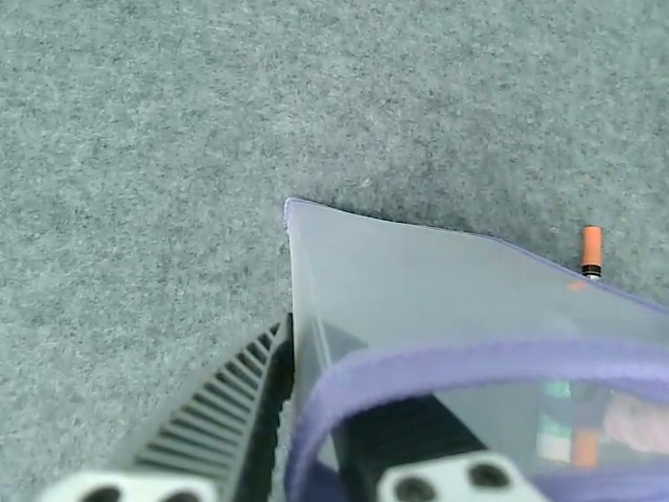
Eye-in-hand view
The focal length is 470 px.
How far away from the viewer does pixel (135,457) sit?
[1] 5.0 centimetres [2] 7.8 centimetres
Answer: 2
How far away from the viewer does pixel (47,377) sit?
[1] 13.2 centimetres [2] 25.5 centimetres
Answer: 2
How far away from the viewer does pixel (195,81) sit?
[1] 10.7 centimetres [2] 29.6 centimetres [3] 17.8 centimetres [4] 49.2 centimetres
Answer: 2
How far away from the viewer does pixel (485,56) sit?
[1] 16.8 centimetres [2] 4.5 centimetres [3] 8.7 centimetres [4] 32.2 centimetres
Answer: 4
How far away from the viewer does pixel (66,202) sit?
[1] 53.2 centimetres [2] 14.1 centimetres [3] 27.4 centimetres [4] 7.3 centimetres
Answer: 3
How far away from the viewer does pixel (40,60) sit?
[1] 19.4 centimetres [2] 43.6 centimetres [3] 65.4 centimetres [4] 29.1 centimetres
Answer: 4
